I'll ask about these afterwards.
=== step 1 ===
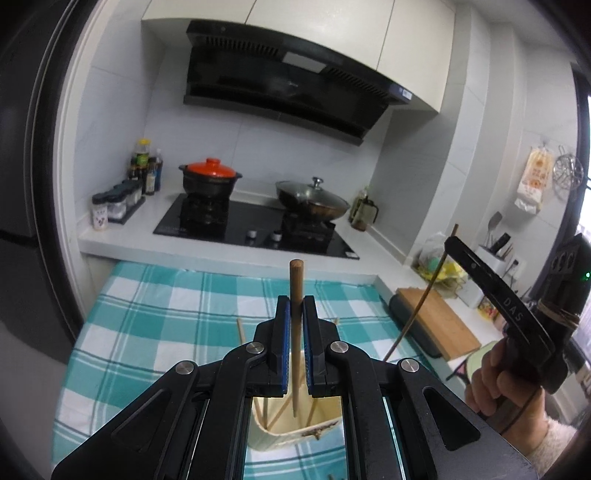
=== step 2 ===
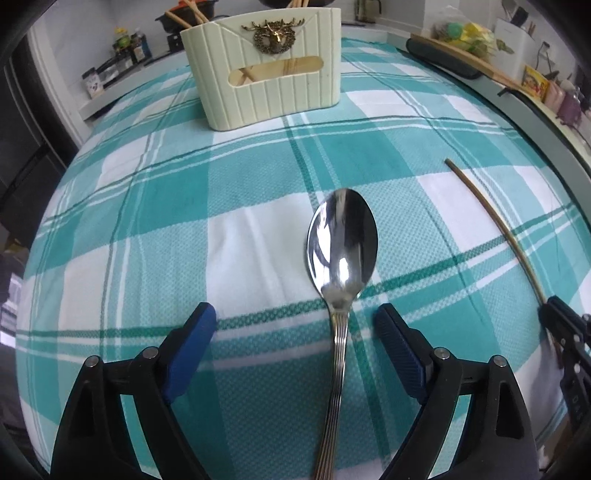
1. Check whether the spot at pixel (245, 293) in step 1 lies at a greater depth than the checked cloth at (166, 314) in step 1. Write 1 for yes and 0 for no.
1
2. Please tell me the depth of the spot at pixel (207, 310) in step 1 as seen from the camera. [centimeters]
49.8
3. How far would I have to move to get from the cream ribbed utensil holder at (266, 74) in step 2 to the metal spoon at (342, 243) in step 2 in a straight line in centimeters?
17.7
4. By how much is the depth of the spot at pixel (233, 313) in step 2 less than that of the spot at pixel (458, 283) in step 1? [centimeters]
63.3
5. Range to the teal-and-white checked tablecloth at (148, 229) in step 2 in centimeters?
15.4
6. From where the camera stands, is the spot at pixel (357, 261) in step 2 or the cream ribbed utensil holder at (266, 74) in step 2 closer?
spot at pixel (357, 261) in step 2
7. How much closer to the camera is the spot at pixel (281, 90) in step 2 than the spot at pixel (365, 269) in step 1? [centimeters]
60.9
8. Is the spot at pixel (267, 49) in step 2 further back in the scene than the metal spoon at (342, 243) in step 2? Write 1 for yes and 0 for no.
1
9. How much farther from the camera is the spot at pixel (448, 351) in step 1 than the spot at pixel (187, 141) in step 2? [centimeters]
23.0
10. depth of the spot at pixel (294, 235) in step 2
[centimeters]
14.1
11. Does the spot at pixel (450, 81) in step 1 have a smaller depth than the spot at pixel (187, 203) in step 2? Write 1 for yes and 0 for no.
0
